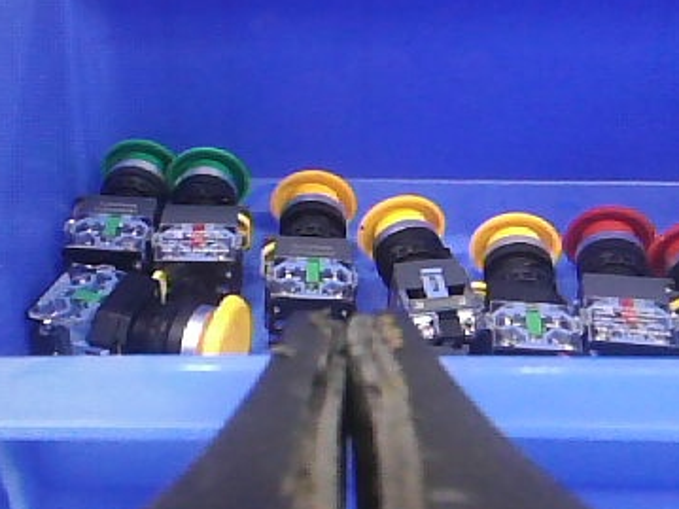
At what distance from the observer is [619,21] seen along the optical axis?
419mm

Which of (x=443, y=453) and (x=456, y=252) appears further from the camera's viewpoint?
(x=456, y=252)

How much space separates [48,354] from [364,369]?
26.6cm

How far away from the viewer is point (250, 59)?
0.42 meters

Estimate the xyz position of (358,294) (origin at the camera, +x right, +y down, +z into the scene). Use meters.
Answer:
(0.008, 0.017, 0.398)

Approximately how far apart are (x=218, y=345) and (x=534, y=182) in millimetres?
208

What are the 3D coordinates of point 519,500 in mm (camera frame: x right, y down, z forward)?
(14, 19, 74)

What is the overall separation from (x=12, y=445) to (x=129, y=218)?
9.90 inches

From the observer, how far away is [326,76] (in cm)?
43.1

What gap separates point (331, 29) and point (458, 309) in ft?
0.49

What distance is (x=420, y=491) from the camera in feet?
0.25

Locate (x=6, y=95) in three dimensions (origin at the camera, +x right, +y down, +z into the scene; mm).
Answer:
(-117, -56, 326)

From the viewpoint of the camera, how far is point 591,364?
147 millimetres

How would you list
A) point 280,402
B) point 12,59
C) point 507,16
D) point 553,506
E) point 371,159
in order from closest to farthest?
point 553,506
point 280,402
point 12,59
point 507,16
point 371,159

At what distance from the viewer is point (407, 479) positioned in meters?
0.08

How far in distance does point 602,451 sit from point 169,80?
0.32 meters

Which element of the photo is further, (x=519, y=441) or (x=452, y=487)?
(x=519, y=441)

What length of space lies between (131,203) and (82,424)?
27.1 centimetres

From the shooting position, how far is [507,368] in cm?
14.7

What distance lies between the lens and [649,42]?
1.395ft

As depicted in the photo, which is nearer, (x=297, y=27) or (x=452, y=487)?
(x=452, y=487)

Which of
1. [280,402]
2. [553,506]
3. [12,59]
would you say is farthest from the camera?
[12,59]

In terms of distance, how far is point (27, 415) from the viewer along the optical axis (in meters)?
0.13
